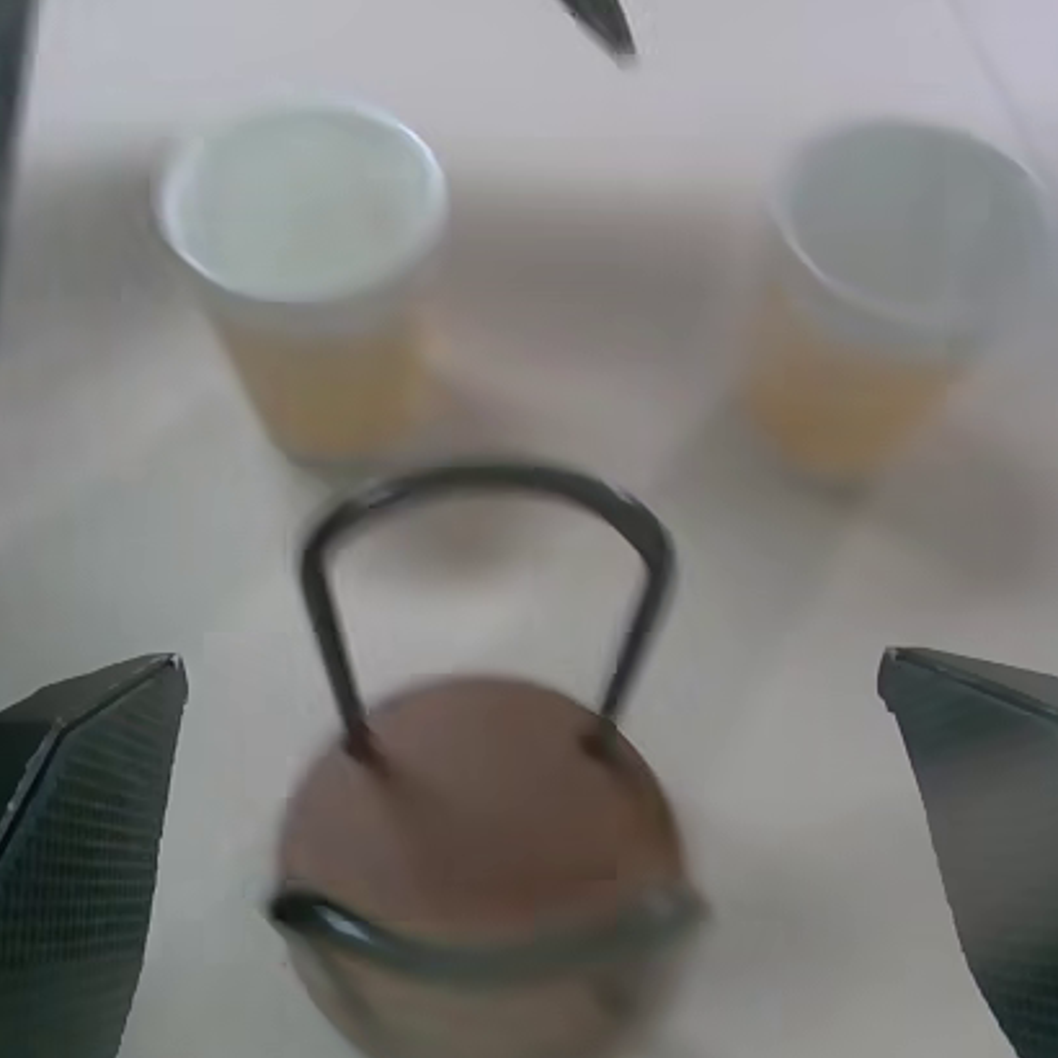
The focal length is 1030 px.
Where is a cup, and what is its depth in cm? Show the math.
Pixel: (305, 210)
Endpoints: (256, 112), (417, 421)
Size in pixels = √((417 − 256)² + (421 − 112)²) = 348 px
Actual size ≈ 10.2 cm
Depth = focal length × actual size ÷ size in pixels = 1030 × 10.2 ÷ 348 = 30.2 cm
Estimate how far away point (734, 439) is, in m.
0.332
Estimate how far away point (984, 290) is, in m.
0.268
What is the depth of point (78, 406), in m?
0.334
